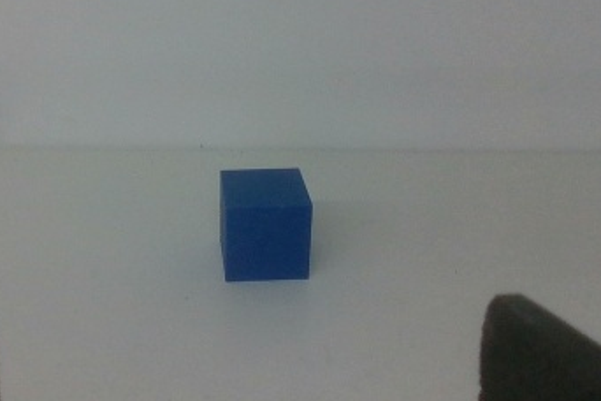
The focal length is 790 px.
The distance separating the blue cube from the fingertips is 33 cm.
